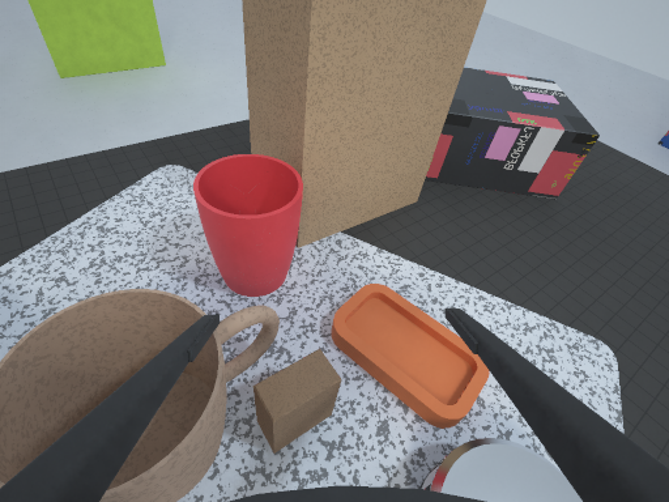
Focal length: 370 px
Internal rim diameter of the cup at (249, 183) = 6.2 cm
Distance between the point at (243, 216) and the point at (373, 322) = 12.0 cm
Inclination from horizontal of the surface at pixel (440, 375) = 0 degrees
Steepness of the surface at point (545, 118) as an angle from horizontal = 0 degrees
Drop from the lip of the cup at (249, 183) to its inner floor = 7.9 cm
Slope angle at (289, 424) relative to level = 90 degrees
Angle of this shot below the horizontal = 46 degrees
